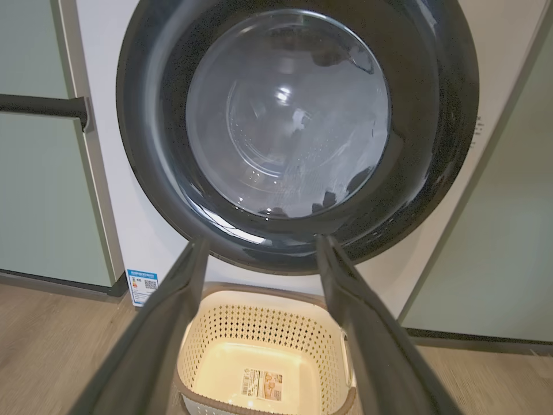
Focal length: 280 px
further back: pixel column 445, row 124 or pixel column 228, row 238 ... pixel column 228, row 238
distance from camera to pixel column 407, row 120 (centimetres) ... 36.2
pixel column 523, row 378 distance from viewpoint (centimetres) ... 63.6
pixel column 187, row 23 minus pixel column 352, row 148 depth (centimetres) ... -8.3
